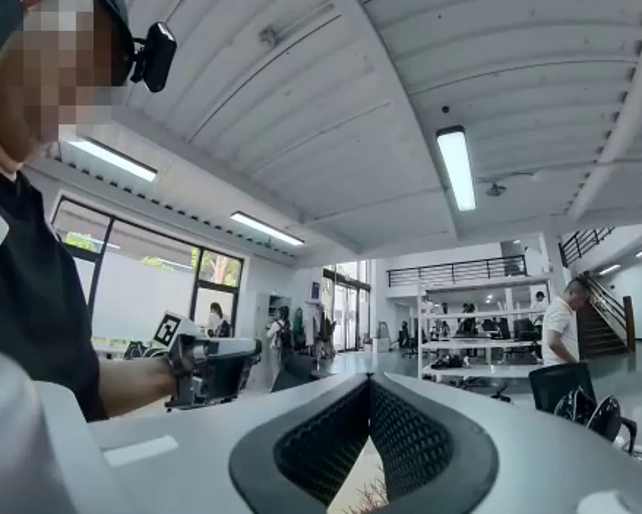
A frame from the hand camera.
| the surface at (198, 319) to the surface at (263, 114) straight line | 3.77 m |
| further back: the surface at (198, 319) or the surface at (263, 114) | The surface at (198, 319) |
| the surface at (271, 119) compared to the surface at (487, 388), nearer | The surface at (271, 119) |
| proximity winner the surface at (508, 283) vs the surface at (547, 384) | The surface at (547, 384) |
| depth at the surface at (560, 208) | 2.05 m |
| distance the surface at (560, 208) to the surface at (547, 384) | 2.95 m |
